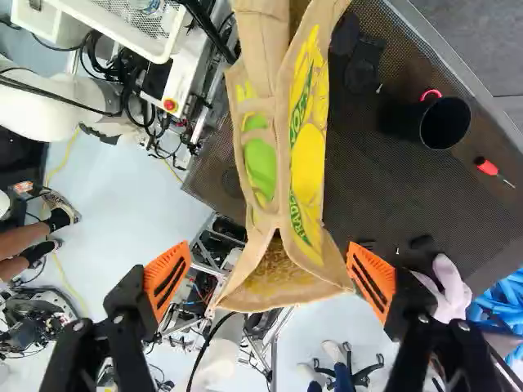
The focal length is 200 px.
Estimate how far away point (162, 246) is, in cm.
142.8
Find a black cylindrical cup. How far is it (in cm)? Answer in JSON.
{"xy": [436, 122], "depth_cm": 38.5}
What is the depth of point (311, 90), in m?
0.343
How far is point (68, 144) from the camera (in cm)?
115.6
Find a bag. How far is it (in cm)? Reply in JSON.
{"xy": [279, 105], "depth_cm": 21.7}
